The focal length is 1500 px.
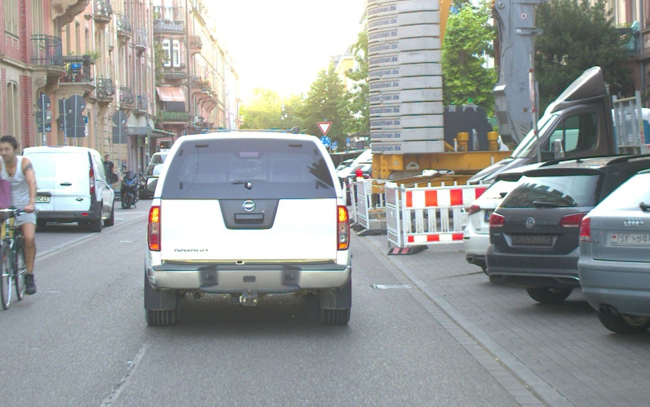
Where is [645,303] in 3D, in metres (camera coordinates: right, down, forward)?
(2.44, 0.75, 11.49)

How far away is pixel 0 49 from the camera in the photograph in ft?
125

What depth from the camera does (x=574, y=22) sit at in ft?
157

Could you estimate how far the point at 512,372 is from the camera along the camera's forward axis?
35.5 feet

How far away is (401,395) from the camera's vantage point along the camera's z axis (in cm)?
957

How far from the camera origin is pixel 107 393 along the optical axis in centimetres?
967

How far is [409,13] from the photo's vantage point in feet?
105

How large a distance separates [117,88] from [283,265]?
53.3 m

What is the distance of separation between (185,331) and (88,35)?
46651 millimetres

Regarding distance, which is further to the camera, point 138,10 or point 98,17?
point 138,10

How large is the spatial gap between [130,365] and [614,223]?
3884 millimetres

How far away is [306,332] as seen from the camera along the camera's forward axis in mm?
13163

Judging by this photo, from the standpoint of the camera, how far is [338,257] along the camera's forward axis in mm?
12549

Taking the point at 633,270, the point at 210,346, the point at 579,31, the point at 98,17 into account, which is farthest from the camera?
the point at 98,17

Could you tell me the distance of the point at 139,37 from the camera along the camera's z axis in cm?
7526

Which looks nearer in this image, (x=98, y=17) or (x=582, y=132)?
(x=582, y=132)

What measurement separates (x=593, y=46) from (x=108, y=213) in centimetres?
2121

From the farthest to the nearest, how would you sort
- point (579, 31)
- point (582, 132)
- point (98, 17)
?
1. point (98, 17)
2. point (579, 31)
3. point (582, 132)

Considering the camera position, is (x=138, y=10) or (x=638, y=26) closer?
(x=638, y=26)

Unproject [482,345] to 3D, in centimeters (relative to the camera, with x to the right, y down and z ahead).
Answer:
(129, 115, 1235)

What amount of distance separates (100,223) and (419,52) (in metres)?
7.67

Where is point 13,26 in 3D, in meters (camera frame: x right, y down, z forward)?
(-8.98, -5.05, 42.93)

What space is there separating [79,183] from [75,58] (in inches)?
744
